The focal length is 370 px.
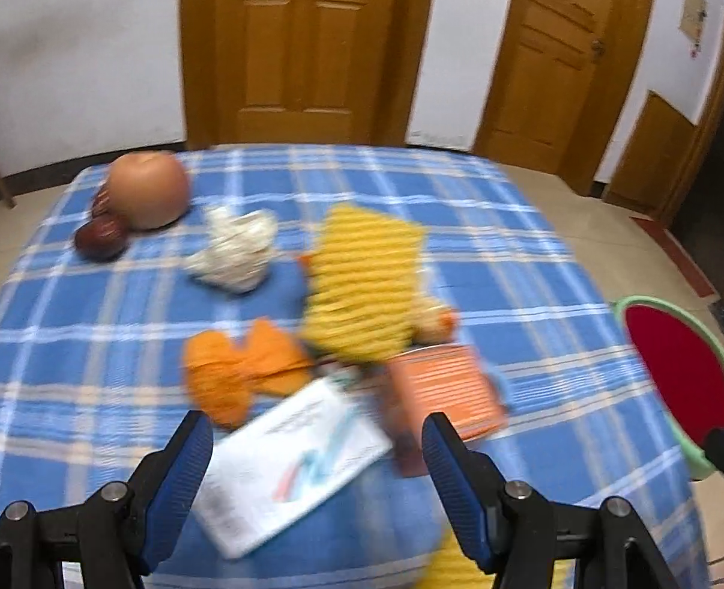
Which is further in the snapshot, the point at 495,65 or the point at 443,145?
the point at 443,145

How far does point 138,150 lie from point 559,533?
1745 mm

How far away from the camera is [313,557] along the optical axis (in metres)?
0.132

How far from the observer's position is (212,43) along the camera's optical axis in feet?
4.083

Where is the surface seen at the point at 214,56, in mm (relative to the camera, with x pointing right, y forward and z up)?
(-615, 1301, 1076)

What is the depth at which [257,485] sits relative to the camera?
0.132 metres

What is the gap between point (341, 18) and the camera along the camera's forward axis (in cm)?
129.8

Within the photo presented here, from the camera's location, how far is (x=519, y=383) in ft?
0.726

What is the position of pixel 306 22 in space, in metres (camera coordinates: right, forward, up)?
(-0.202, 1.287, 1.200)

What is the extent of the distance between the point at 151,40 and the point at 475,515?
63.21 inches

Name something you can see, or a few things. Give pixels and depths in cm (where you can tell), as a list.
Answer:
- crumpled white tissue [236,251]: 20.3 cm
- apple [149,188]: 24.0 cm
- white box [290,464]: 14.1 cm
- orange box [446,392]: 15.6 cm
- yellow foam sheet [362,284]: 18.7 cm
- bin [681,368]

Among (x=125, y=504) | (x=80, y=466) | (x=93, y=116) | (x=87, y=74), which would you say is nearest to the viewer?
(x=125, y=504)

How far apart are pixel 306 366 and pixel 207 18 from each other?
163.1cm

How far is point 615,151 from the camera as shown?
1805 millimetres

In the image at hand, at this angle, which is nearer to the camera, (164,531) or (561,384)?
(164,531)

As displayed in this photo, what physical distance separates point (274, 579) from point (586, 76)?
8.243ft

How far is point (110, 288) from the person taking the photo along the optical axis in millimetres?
220

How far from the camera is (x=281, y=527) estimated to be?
0.126 metres
